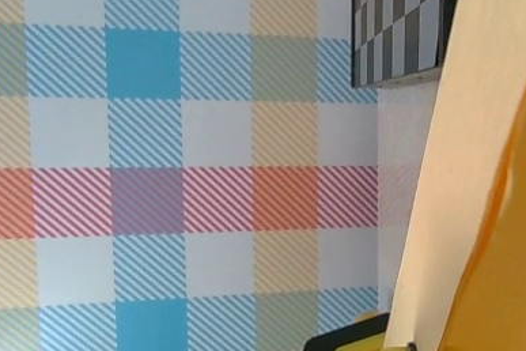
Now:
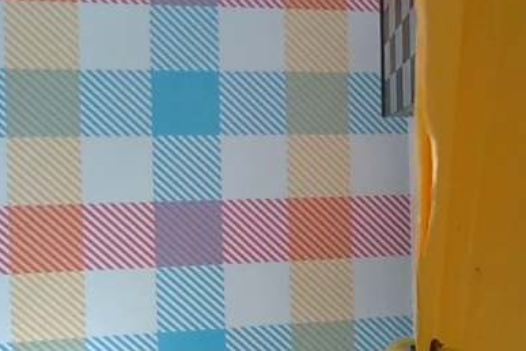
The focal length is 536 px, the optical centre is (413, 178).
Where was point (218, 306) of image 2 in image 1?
[179, 276]
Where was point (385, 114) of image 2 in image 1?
[355, 85]
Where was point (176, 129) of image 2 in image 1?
[133, 92]
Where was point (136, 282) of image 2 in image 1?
[92, 250]
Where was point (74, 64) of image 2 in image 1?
[18, 18]
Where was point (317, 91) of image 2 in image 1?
[284, 56]
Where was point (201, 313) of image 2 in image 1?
[161, 283]
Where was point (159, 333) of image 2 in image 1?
[117, 303]
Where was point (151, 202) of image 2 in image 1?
[107, 167]
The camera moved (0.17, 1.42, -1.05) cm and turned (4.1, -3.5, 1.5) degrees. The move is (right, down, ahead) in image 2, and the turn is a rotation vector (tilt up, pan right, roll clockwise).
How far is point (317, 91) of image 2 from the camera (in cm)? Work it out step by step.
Match in image 1: (284, 56)
Lens distortion: small
Without the rotation = (284, 56) rotated by (-4.1, 3.5, -1.5) degrees = (317, 100)
Parallax in y = 100 − 91 = 9 px, too small to triangulate
Depth by eye ≈ 74.2 cm
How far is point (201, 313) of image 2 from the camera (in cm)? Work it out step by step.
Match in image 1: (161, 283)
Lens distortion: small
Without the rotation = (161, 283) rotated by (-4.1, 3.5, -1.5) degrees = (199, 326)
Parallax in y = 326 − 313 = 13 px
Pixels from centre = 326 − 178 = 148 px
Depth = (focal length × move down − pixels from centre × move ahead) / parallax = (536 × 1.42 − 148 × (-1.05)) / 13 = (761.12 − (-155.4)) / 13 = 916.52 / 13 = 70.5 cm
